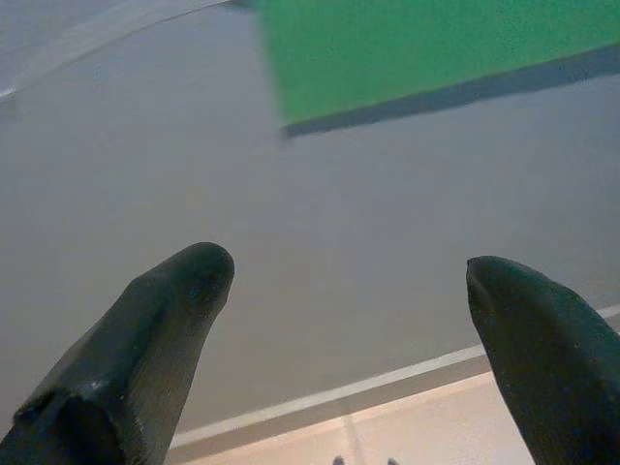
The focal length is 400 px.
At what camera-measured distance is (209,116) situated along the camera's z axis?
0.328 m

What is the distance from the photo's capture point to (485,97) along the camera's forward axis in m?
0.376

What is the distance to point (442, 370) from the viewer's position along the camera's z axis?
0.797 metres

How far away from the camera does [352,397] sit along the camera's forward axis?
2.586 ft

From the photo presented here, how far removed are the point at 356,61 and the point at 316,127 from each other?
6.6 cm

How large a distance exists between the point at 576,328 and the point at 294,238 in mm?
389

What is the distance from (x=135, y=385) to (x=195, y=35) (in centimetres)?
28.4

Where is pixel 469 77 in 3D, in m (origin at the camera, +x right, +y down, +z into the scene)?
(0.143, -0.141, 0.355)

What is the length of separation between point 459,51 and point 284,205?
0.215 metres

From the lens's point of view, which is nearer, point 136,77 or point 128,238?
point 136,77

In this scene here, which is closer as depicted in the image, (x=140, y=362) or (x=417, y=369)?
(x=140, y=362)

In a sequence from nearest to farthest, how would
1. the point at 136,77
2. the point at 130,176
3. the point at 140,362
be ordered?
the point at 140,362, the point at 136,77, the point at 130,176

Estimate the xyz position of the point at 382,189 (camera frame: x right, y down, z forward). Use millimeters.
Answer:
(77, -48, 429)

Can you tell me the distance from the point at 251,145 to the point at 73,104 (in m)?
0.140

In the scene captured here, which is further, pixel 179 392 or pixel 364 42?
pixel 364 42

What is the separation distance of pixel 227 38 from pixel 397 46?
0.446 feet

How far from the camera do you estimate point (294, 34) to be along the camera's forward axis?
29.5 cm

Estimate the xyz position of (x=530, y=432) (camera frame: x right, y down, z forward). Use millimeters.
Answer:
(42, 38, 75)

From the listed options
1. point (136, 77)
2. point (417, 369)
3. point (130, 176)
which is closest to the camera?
point (136, 77)

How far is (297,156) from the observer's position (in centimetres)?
37.4

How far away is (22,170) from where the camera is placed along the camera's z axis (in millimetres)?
322

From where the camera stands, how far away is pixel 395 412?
2.708 ft

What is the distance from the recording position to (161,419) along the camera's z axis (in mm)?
70
